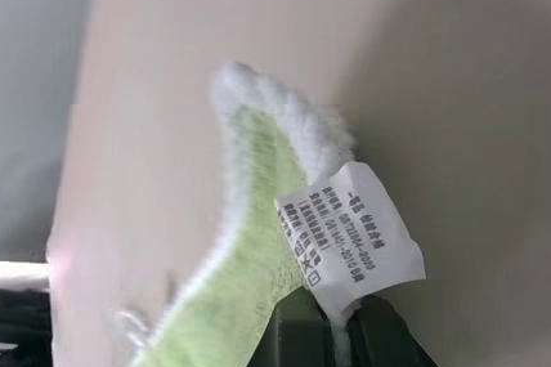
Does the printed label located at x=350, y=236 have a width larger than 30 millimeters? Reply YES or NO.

NO

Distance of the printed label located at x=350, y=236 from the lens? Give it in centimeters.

8.3 centimeters

